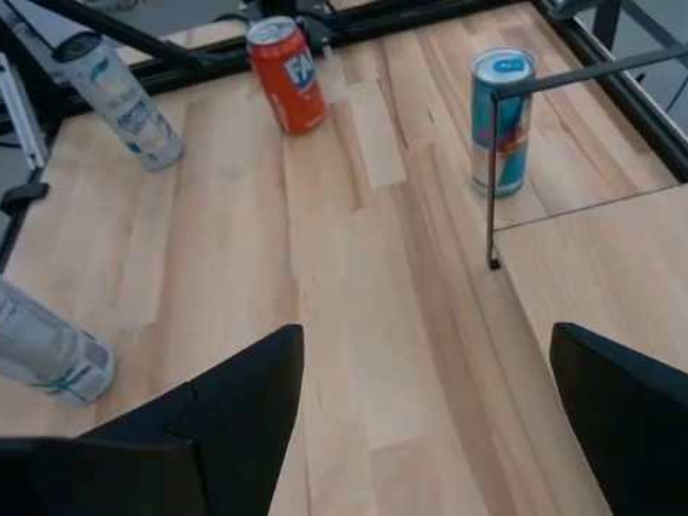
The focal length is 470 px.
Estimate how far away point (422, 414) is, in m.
0.360
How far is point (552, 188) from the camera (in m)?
0.472
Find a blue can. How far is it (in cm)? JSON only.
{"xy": [502, 65], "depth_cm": 38.2}
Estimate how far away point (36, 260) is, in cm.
52.5
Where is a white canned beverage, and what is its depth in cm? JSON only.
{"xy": [92, 65], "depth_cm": 47.2}
